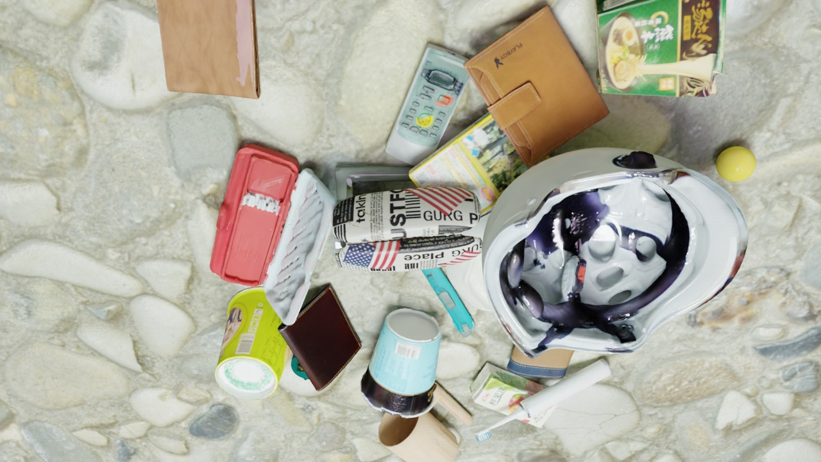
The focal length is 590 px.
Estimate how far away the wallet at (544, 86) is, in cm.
61.3
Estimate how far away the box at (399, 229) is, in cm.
65.0
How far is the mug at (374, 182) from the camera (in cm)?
70.8
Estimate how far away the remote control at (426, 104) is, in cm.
65.6
